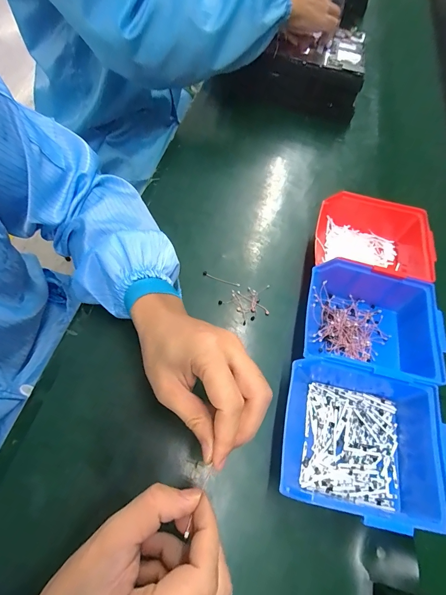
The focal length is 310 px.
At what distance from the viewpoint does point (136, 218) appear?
34.7 centimetres

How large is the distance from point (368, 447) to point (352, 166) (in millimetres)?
472

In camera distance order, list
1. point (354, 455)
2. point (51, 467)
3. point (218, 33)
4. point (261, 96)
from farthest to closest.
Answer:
point (261, 96) → point (218, 33) → point (354, 455) → point (51, 467)

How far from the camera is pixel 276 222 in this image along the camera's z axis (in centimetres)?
45.7

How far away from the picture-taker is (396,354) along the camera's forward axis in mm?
373

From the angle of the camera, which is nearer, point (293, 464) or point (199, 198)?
point (293, 464)

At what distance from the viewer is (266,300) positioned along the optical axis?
0.393 meters

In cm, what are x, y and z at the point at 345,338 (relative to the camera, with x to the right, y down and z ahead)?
(14.5, 4.8, 36.3)

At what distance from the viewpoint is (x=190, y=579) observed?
161 millimetres

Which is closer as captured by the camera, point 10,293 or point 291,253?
point 10,293

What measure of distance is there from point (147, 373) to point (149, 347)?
0.067 ft

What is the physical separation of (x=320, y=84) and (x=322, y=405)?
22.08 inches

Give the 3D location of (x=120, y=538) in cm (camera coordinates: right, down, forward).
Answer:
(-6.1, 14.3, 18.3)

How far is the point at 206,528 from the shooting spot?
0.603 feet

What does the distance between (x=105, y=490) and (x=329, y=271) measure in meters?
0.325

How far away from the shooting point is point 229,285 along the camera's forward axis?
1.303 ft

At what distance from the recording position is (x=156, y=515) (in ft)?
0.619

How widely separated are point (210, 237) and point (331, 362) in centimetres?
23.2

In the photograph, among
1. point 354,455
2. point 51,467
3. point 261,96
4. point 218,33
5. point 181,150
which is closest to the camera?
point 51,467

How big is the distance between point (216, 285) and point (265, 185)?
0.208 m

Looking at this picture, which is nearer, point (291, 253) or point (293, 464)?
point (293, 464)

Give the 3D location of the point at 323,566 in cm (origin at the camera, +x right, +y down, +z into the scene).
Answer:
(8.8, 23.7, 27.1)

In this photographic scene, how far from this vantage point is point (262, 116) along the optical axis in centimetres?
61.0
